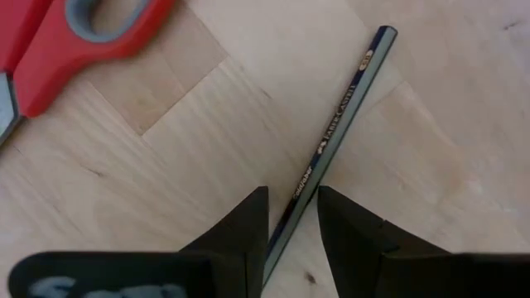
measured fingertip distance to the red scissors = 4.0 inches
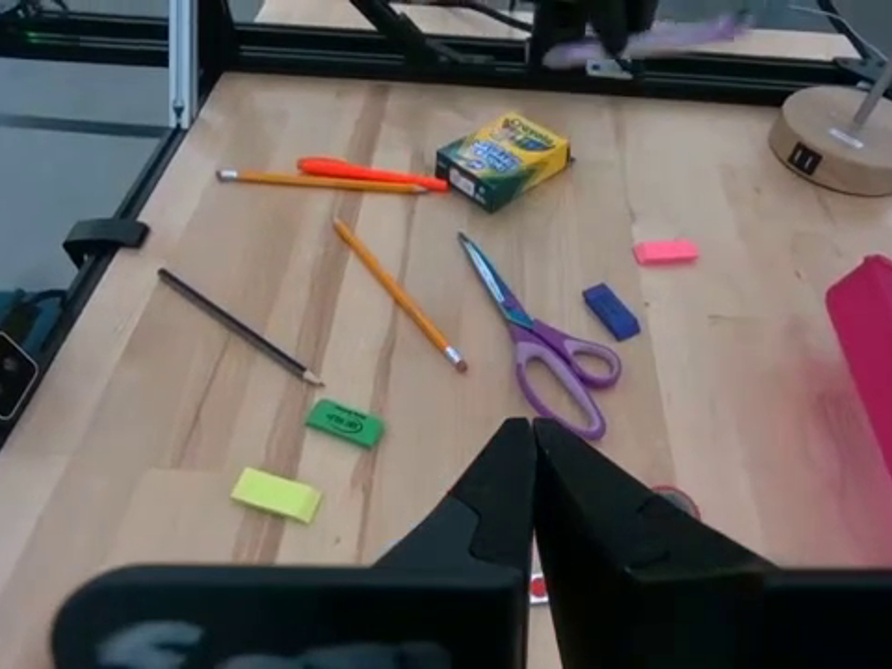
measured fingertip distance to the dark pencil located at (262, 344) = 13.6 inches
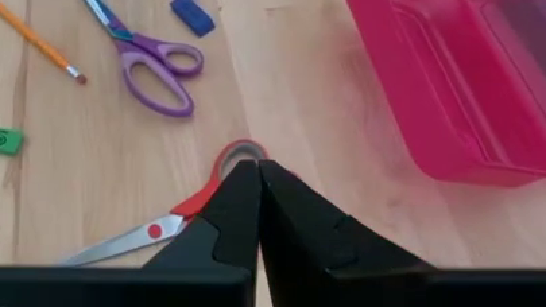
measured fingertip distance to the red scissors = 8.9 inches
